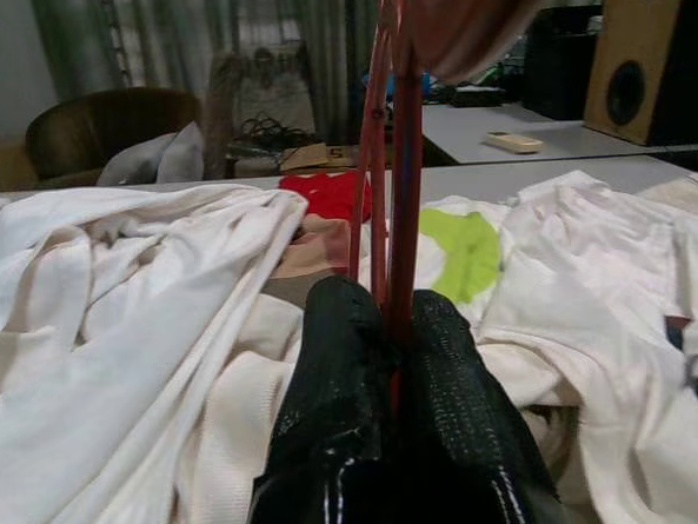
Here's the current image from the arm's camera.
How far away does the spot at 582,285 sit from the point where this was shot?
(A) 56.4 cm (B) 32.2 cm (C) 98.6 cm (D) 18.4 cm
(B) 32.2 cm
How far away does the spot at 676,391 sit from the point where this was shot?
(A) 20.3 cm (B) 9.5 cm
(A) 20.3 cm
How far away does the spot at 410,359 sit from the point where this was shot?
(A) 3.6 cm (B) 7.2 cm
(B) 7.2 cm
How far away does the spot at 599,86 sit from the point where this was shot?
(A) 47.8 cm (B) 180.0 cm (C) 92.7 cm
(C) 92.7 cm
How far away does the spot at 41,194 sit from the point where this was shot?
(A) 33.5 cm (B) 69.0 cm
(A) 33.5 cm
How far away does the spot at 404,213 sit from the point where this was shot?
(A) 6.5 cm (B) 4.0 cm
(A) 6.5 cm
